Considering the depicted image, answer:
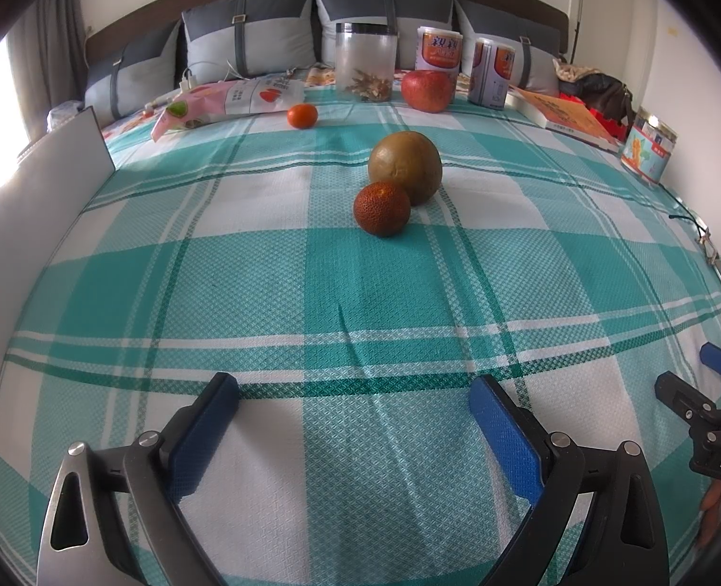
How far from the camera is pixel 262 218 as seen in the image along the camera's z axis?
0.567 ft

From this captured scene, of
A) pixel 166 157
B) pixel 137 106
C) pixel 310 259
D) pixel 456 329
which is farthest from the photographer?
pixel 137 106

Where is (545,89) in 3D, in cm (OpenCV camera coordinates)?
(84.8, -92.0, 88.7)

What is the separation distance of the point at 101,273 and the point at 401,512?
0.734 feet

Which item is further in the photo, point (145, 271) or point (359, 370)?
point (145, 271)

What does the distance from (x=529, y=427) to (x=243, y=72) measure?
125.9 cm

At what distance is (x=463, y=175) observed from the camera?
0.212 meters

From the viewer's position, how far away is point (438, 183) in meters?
0.171

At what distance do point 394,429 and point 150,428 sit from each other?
10.4 cm

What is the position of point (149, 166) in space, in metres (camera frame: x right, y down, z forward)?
(-0.231, -0.141, 0.239)

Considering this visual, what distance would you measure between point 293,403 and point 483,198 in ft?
0.598

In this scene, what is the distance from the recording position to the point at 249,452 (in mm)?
93

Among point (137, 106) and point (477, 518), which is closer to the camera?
point (477, 518)

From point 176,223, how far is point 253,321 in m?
0.109

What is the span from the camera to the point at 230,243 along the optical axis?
0.159 metres

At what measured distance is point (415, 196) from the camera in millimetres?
170

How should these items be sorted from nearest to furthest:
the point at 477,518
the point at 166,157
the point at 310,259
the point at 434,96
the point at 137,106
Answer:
the point at 477,518
the point at 310,259
the point at 166,157
the point at 434,96
the point at 137,106

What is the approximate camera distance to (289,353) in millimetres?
119

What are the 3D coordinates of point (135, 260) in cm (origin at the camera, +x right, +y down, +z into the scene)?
(-14.9, -2.2, 15.1)

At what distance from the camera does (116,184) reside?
222 mm

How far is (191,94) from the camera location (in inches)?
11.20

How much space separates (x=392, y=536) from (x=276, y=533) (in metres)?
0.040

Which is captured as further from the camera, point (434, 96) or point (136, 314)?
point (434, 96)
